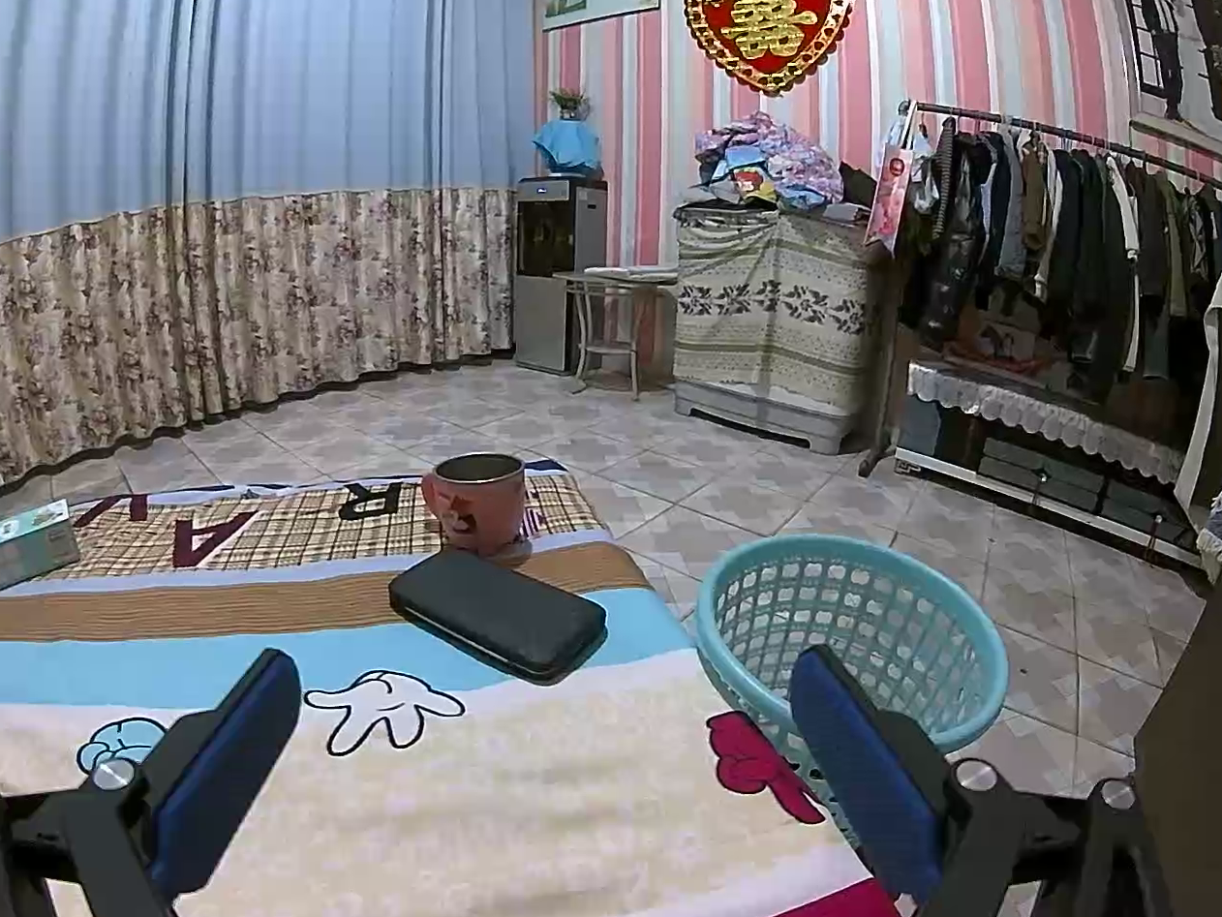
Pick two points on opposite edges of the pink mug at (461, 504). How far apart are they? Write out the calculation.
Physical size ≈ 8.6 cm
Opposite edges: (426, 504), (525, 504)
Size in the image = 525 − 426 = 99 px
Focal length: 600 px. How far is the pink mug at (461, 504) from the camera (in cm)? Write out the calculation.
Distance from the camera = focal length × physical size / size in the image = 600 × 8.6 / 99 = 52.1 cm
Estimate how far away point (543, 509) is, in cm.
59.2
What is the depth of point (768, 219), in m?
1.918
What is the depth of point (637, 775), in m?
0.293
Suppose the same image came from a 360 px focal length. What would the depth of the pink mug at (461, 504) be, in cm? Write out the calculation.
Distance from the camera = focal length × physical size / size in the image = 360 × 8.6 / 99 = 31.3 cm
